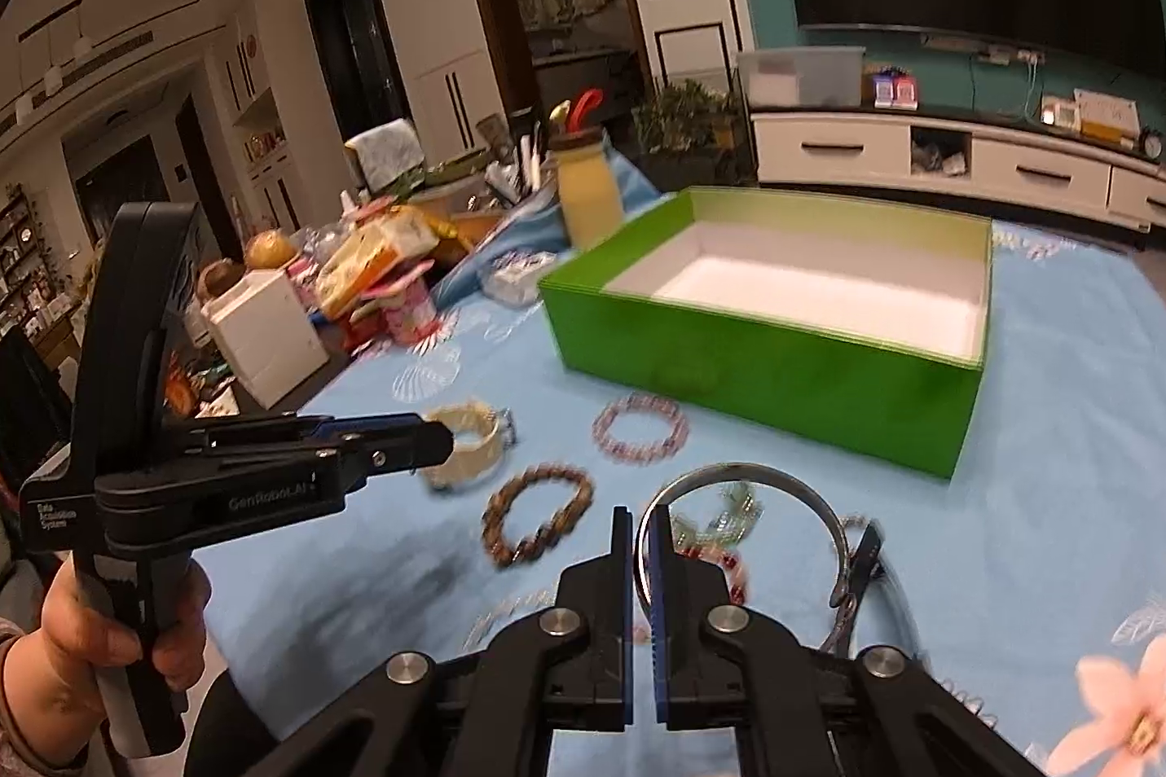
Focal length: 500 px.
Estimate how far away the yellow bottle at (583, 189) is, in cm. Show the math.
Real size ≈ 6.5 cm
Endpoints: (559, 195), (616, 182)
Size in pixels = sqrt((616 - 559)^2 + (195 - 182)^2) = 58 px
Depth = focal length * real size / size in pixels = 500 * 6.5 / 58 = 56.0 cm
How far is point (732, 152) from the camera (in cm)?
189.3
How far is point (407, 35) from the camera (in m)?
2.25
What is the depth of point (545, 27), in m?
3.31
